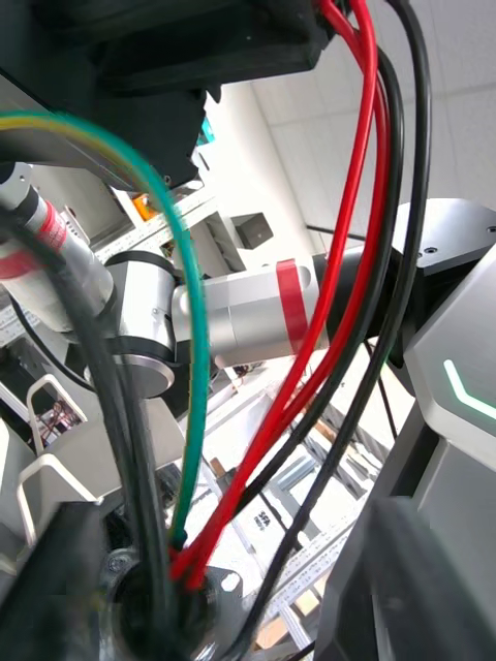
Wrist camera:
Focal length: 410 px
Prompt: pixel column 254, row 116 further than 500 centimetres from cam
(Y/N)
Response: N.

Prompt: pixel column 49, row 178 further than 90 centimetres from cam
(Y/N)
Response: Y.

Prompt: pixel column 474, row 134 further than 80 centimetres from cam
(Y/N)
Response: Y.

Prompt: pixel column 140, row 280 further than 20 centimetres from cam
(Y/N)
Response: Y.

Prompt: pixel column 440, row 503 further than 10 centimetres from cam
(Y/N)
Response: Y.

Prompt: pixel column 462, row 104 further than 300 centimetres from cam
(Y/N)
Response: N.

